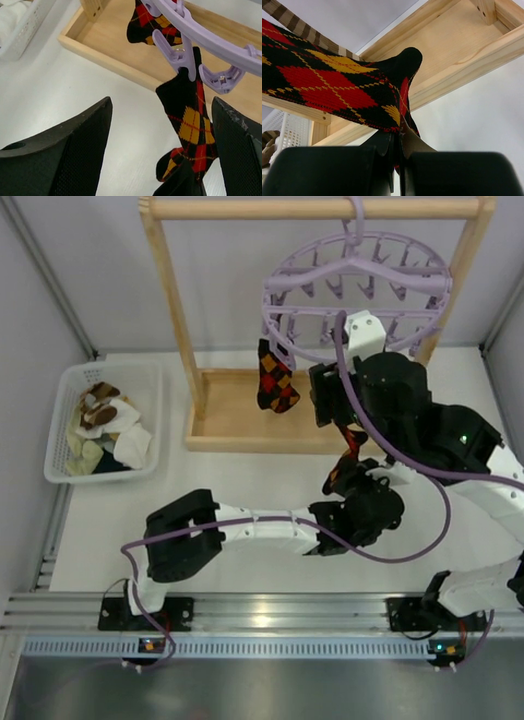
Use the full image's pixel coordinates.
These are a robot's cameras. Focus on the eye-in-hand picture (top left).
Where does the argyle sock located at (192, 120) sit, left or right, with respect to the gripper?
right
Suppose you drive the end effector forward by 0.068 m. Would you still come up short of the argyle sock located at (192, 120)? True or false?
false
